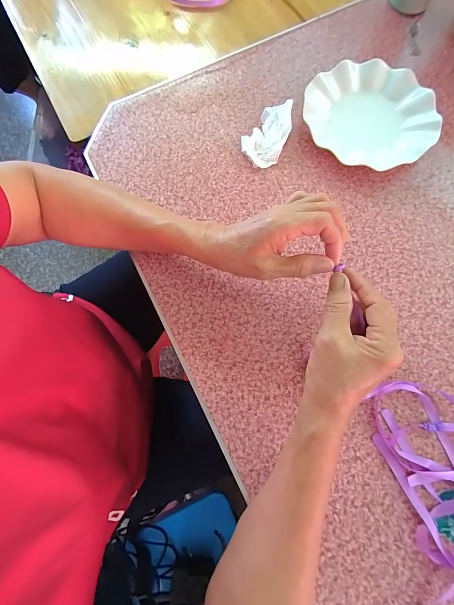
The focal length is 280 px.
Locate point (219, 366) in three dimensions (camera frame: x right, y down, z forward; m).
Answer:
(-0.007, 0.072, 0.336)

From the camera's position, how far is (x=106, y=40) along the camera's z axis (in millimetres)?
511

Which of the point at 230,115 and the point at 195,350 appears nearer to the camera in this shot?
the point at 195,350

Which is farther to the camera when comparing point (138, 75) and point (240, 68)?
point (138, 75)

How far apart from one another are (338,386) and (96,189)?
31.4 centimetres

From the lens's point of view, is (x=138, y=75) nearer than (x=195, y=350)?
No

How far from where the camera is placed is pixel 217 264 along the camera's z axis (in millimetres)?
285

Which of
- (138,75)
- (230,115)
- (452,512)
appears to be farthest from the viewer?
(138,75)

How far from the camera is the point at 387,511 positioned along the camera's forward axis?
29.7cm

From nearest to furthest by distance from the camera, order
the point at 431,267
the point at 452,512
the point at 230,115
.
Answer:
the point at 452,512 < the point at 431,267 < the point at 230,115

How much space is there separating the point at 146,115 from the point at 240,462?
48.8 centimetres

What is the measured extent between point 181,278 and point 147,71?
0.492 meters

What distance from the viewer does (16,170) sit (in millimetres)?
293

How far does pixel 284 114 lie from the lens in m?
0.366

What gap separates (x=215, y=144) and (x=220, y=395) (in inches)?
13.56

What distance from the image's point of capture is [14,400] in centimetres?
21.1

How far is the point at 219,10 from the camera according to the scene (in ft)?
1.556

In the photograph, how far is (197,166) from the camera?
0.390 m

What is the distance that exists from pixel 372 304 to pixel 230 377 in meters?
0.176

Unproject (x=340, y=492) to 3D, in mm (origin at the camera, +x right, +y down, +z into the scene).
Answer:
(120, 196, 303)

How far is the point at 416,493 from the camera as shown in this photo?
0.963 feet

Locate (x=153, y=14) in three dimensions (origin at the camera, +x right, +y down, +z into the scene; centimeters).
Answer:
(-13.9, -55.5, 49.9)

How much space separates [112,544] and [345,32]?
3.315ft
